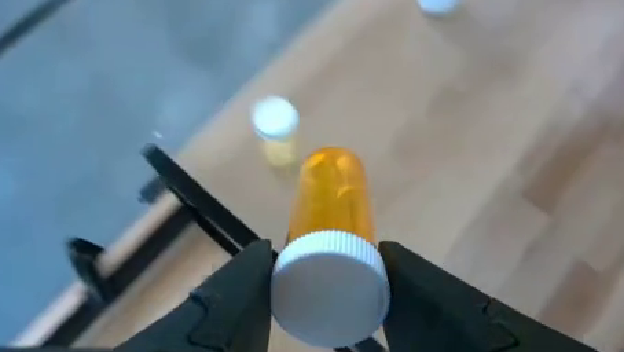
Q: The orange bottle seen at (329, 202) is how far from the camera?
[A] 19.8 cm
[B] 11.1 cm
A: [B] 11.1 cm
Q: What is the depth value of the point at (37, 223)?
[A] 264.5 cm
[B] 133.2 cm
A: [B] 133.2 cm
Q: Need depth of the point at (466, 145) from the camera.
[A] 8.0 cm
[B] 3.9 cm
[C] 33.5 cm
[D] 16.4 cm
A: [C] 33.5 cm
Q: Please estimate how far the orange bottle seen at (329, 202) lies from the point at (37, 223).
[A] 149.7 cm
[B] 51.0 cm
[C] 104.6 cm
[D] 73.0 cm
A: [A] 149.7 cm
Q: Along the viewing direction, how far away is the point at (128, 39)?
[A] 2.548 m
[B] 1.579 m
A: [B] 1.579 m
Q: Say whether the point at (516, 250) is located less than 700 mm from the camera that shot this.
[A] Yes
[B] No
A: [A] Yes
